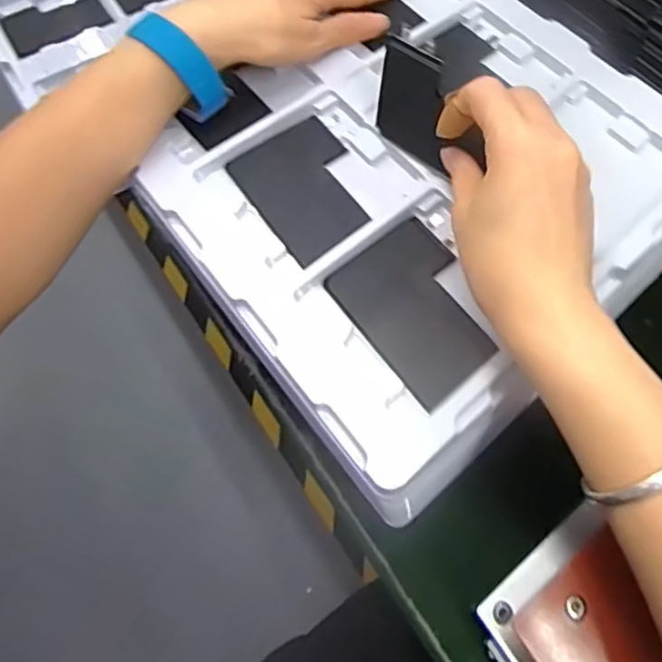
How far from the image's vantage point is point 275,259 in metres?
0.339

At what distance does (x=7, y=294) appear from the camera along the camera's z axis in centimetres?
36.6

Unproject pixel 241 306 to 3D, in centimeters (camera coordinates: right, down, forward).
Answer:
(-4.3, -1.6, 33.1)

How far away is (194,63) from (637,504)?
0.295 m

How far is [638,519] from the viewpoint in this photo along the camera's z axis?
0.733 feet

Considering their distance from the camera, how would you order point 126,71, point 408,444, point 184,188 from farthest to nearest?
point 184,188 > point 126,71 > point 408,444

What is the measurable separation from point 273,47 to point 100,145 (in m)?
0.108

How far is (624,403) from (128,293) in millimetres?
879

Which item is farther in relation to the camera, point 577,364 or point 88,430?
point 88,430

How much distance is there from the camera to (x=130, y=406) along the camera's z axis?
39.30 inches

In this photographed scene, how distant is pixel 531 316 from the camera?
241mm

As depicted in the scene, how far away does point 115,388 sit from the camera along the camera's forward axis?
39.30 inches

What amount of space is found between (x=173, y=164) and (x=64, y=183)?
5.6 centimetres

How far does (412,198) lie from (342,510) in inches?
8.39

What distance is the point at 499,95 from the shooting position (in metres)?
0.251

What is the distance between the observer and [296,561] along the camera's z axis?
991 mm

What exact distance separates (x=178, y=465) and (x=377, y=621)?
17.25 inches

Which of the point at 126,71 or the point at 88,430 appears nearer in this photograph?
the point at 126,71

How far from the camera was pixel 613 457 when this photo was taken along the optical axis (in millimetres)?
227

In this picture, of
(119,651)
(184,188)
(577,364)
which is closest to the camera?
(577,364)

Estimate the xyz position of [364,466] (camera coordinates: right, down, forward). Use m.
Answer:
(0.018, 0.057, 0.293)

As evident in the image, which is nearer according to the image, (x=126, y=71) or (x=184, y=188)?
(x=126, y=71)

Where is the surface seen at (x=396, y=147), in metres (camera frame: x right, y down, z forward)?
(0.038, -0.109, 0.350)
